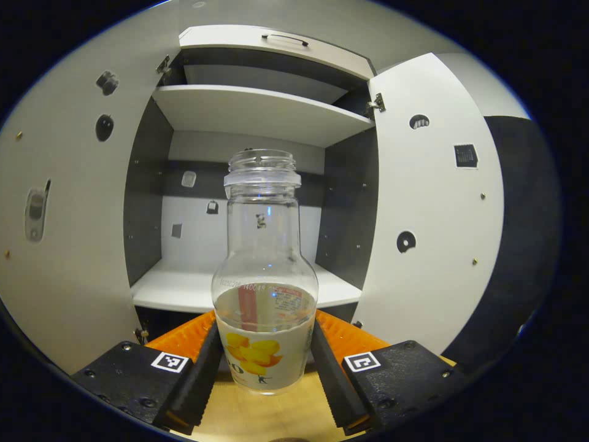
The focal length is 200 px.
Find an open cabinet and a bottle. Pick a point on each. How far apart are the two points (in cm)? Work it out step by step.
Open cabinet: pixel (256, 110), depth ≈ 37.4 cm
Bottle: pixel (264, 276), depth ≈ 9.2 cm
Offset across the image ≈ 31.8 cm
Depth offset = 37.4 − 9.2 = 28.2 cm
Straight-line distance = √(offset across the image² + depth offset²) = √(31.8² + 28.2²) = 42.5 cm
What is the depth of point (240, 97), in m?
0.311
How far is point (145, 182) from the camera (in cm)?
35.2
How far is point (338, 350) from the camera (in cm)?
7.8
